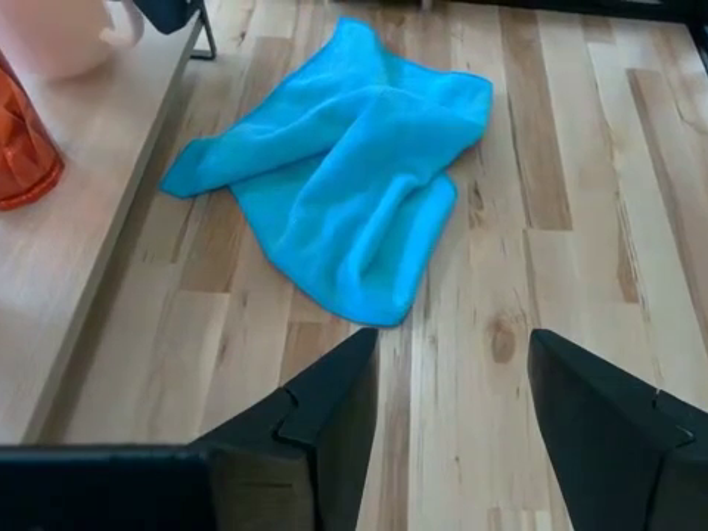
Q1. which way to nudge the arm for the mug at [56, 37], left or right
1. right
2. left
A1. 2

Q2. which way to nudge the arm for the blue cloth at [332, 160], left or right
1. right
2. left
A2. 2

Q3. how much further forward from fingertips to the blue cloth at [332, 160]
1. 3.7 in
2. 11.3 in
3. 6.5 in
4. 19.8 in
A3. 2

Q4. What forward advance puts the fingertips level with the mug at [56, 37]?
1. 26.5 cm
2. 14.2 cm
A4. 1

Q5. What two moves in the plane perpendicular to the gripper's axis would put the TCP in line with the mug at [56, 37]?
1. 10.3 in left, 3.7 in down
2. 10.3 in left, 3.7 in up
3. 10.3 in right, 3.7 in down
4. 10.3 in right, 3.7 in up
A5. 2

